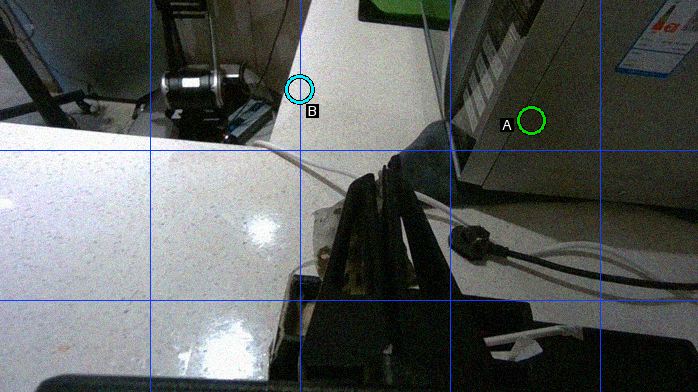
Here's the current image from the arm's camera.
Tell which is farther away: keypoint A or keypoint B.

That would be keypoint B.

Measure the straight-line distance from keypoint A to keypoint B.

Approximately 32.9 centimeters.

